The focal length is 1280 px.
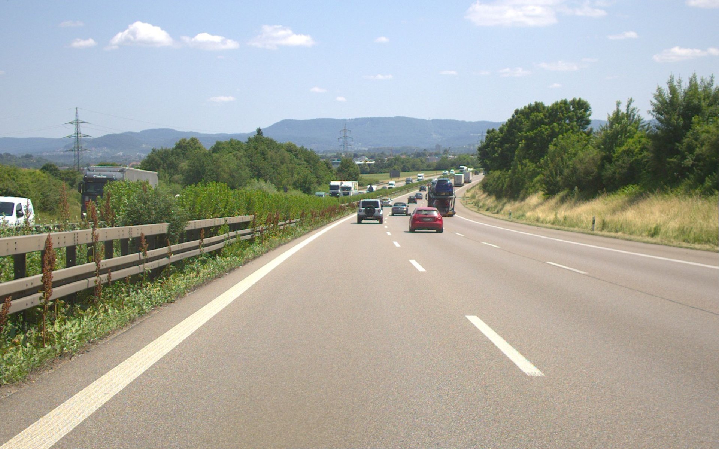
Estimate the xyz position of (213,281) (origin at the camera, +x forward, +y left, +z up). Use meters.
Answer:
(23.67, 2.65, -1.12)

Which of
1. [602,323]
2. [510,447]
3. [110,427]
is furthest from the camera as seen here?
[602,323]

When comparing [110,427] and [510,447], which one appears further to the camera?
[110,427]

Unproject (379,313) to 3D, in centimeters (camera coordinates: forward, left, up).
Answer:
(1819, -31, -131)

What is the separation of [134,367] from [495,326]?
5.75 meters

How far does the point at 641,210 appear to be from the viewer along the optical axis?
255 ft

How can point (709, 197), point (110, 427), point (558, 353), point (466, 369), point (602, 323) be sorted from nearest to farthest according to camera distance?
point (110, 427) < point (466, 369) < point (558, 353) < point (602, 323) < point (709, 197)

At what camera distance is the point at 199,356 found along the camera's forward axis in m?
13.0

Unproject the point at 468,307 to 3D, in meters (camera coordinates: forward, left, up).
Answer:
(19.18, -1.66, -1.30)

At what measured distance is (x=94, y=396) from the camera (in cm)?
1015

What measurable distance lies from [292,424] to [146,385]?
2.23 m

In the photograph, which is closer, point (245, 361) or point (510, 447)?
point (510, 447)

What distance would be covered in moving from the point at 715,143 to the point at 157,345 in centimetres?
6781

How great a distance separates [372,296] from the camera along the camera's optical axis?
2144 cm

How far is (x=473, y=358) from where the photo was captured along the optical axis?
42.3ft

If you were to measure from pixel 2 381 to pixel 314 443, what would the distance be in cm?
329

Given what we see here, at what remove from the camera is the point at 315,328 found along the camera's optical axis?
15.9 m

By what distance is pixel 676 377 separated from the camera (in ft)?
38.5

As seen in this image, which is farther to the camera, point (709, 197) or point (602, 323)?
point (709, 197)

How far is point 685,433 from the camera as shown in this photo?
28.7 ft

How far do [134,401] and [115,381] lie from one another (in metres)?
1.15

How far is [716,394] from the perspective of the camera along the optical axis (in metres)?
10.6

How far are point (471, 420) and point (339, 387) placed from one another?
1.87 metres
